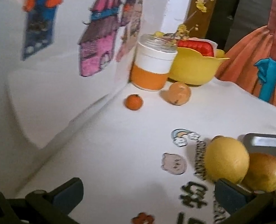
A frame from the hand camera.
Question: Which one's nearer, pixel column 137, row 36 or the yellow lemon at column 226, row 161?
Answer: the yellow lemon at column 226, row 161

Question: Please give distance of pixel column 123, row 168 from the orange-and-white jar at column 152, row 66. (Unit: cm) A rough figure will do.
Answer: 24cm

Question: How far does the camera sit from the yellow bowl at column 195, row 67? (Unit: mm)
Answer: 457mm

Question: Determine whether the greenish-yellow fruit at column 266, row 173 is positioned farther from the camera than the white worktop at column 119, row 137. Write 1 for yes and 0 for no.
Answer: 0

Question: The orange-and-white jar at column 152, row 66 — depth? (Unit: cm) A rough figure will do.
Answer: 40cm

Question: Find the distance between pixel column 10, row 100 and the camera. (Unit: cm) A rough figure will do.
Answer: 14cm

